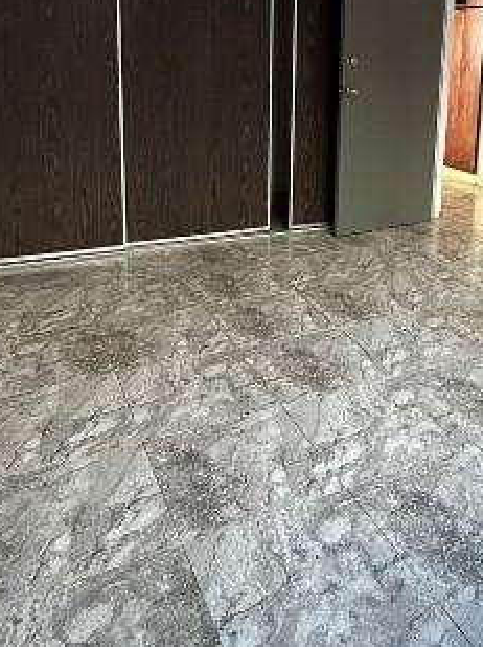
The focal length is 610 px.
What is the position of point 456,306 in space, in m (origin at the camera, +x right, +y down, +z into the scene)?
(1.04, -0.09, 2.87)

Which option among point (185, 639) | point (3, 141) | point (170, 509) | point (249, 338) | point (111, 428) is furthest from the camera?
point (3, 141)

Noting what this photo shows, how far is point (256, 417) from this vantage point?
86.5 inches

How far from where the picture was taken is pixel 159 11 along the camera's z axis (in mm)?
3219

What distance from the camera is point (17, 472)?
2.04m

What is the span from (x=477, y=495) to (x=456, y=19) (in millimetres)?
4843

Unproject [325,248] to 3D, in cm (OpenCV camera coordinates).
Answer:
(52, -49, 373)

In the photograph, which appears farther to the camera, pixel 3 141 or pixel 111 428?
pixel 3 141

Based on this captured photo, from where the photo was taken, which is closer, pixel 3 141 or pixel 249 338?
pixel 249 338

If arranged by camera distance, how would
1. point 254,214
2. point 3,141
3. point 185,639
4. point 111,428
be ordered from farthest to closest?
point 254,214, point 3,141, point 111,428, point 185,639

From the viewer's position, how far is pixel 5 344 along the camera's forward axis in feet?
9.03

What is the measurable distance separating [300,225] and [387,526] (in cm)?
262

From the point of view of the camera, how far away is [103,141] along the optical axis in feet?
11.3

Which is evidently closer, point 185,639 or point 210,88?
point 185,639

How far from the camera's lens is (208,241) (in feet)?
12.7

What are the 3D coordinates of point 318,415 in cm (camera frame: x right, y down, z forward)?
(28, 28, 217)

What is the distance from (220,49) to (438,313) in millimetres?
1982

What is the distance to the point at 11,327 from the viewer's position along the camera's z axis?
9.47 feet

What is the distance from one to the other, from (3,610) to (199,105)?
106 inches

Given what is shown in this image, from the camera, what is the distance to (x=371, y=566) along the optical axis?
1.62m

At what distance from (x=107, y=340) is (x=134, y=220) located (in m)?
1.15

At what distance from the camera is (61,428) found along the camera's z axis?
2.22 meters

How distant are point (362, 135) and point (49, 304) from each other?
6.70 feet
